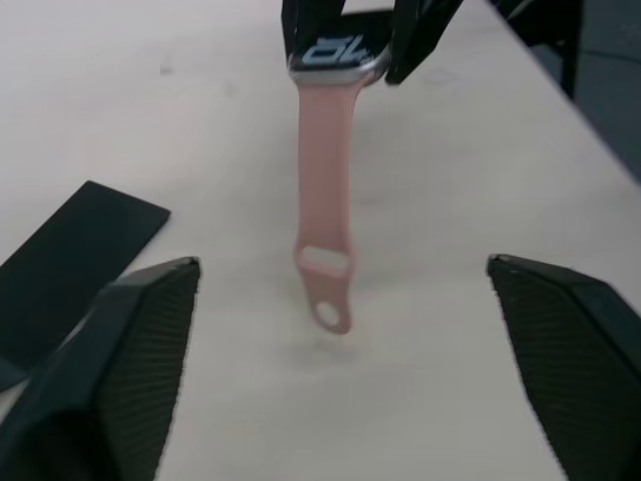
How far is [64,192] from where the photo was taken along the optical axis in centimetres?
24.2

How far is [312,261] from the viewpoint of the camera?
0.531 ft

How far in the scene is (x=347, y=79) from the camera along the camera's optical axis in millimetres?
138

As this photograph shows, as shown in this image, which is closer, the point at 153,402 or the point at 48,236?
the point at 153,402

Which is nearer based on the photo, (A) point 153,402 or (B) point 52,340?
(A) point 153,402

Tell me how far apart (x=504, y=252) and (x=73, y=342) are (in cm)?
18.6

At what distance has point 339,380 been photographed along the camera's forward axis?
0.581ft

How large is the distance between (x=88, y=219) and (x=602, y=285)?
21.8 centimetres

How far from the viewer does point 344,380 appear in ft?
0.58

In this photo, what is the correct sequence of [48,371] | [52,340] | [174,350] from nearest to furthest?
[48,371] < [174,350] < [52,340]

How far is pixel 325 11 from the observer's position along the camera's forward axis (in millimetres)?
169

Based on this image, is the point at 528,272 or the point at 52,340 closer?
the point at 528,272

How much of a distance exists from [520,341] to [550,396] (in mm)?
13

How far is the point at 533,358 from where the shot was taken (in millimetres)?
87

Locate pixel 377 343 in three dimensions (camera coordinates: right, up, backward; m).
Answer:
(0.023, -0.041, -0.185)

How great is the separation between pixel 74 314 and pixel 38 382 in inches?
5.92

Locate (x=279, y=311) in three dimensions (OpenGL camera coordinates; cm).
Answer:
(-1.7, -3.0, -19.5)

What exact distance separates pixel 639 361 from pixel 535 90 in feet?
0.85

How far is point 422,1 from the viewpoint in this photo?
0.435 feet

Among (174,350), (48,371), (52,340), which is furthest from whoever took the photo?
(52,340)

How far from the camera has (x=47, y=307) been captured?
0.640 feet

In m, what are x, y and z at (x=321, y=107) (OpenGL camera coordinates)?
(0.000, 0.042, -0.146)
